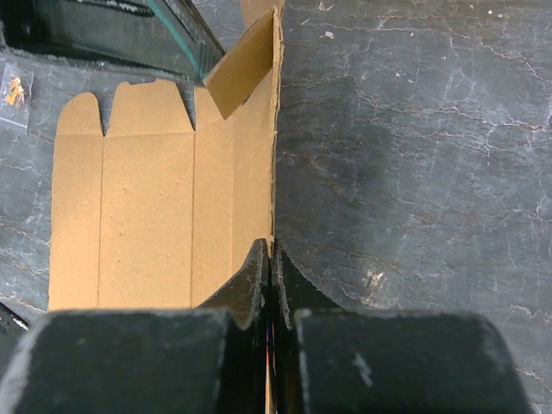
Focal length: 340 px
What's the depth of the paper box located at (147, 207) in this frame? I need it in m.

0.288 metres.

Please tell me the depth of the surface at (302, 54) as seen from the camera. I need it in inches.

10.8 inches.

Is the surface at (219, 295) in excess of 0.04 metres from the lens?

Yes.

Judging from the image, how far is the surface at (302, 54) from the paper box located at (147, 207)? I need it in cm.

18.2 centimetres.

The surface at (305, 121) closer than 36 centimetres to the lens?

Yes.

